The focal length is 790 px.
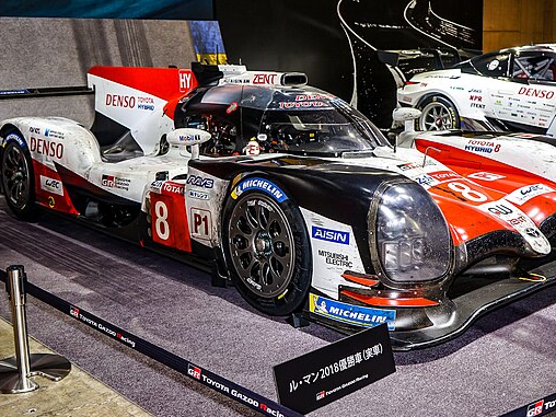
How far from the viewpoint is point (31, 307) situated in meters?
4.37

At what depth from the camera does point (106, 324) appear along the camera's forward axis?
9.91 feet

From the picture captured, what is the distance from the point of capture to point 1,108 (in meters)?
7.45

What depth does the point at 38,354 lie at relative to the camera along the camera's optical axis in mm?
3645

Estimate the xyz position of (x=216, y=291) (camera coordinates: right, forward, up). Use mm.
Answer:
(-349, 4499, -471)

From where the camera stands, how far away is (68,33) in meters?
7.94

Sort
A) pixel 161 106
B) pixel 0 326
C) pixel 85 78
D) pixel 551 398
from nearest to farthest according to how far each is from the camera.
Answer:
pixel 551 398
pixel 0 326
pixel 161 106
pixel 85 78

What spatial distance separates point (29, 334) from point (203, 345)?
897 millimetres

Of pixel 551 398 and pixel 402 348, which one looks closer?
pixel 551 398

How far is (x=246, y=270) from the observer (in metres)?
3.97

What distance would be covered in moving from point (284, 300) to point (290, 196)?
0.51m

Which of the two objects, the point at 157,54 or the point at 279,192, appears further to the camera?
the point at 157,54

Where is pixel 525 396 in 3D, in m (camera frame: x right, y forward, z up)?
(0.98, 3.11, -0.75)

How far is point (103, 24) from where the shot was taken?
8.21 metres

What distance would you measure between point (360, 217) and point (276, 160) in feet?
2.75

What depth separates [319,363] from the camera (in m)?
2.60

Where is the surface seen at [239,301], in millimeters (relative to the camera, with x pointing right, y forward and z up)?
(-211, 4315, -505)

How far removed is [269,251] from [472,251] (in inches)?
37.7

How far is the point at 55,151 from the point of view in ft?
18.5

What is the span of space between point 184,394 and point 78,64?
5.45 meters

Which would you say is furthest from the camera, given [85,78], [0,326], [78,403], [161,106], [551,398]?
[85,78]

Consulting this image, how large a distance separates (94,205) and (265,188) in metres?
2.19

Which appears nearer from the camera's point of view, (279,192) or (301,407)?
(301,407)
